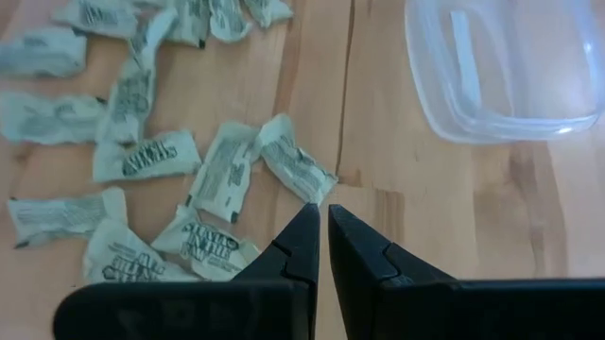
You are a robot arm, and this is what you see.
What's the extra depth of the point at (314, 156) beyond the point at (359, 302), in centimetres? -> 11.3 cm more distance.
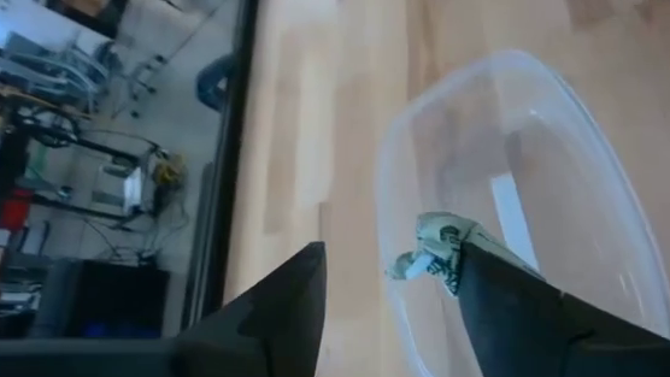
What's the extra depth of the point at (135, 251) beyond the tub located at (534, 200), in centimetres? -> 250.6 cm more distance.
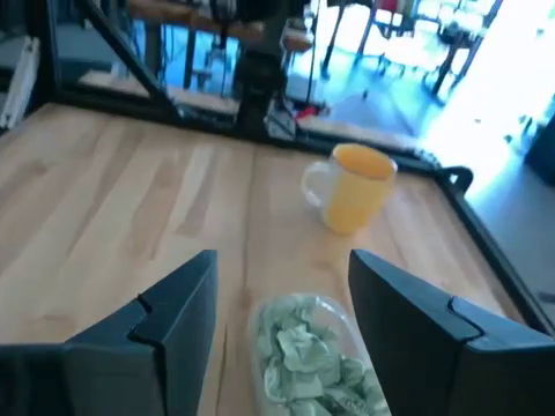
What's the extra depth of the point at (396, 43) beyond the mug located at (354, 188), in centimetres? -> 379.7 cm more distance.
